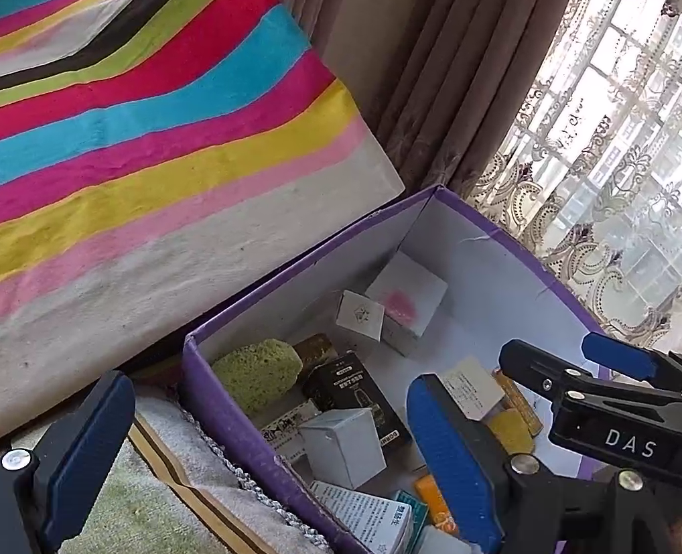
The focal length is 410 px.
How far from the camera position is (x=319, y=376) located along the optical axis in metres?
0.291

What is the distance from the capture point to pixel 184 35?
0.372m

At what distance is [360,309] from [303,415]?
103 millimetres

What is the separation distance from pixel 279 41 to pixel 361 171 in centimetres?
16.4

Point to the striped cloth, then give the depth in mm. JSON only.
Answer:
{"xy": [7, 150], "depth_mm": 227}

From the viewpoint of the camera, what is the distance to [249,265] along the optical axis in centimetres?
24.4

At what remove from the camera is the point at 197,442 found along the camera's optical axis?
0.577 ft

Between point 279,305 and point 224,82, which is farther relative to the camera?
point 224,82

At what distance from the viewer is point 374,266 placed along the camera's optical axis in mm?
414

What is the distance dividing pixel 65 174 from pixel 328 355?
24.0 centimetres

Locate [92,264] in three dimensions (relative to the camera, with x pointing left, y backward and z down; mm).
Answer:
(136, -199, -6)

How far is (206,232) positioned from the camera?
0.817ft

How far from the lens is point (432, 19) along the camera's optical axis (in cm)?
81.2

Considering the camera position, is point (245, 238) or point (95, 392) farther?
point (245, 238)

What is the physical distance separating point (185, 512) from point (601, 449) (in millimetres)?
152

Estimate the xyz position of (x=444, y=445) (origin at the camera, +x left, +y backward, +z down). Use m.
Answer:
(-0.026, -0.092, 0.040)

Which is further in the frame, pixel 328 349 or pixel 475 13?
pixel 475 13

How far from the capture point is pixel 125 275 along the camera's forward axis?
20.4 centimetres
